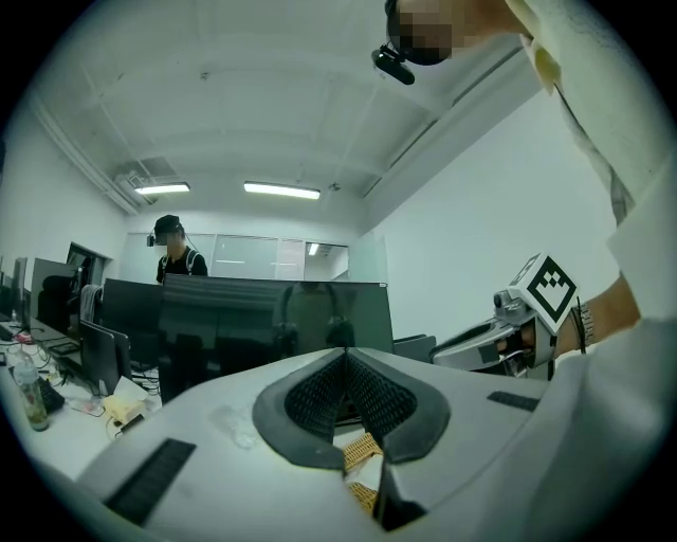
direct distance the surface at <402, 176>–the surface at <260, 353>	298 cm
measured depth of the surface at <365, 274>	279 cm
the surface at <359, 159> / the surface at <336, 202> distance	108 cm
camera range to the surface at <372, 260>	268 cm
the surface at <409, 176> z-depth	219 cm
